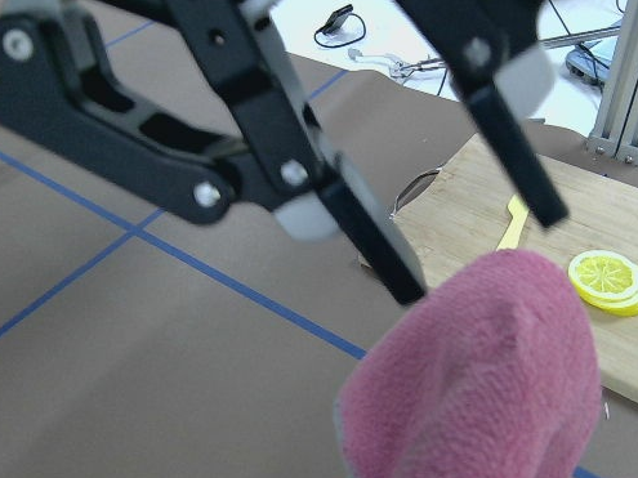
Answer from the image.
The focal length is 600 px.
For point (358,339) and point (378,218), whose distance to the camera is larger?

point (358,339)

What's the distance to point (5,12) from the camera position (inches)?

4.6

distance from camera to point (79,231) (inches)?

26.5

Is point (374,74) nearer the camera than point (231,379) is? Yes or no?

no

Camera-to-point (304,302) range (inches)?

22.2

Give the 3D distance separating point (79,231) and point (378,218). [inches]

23.8

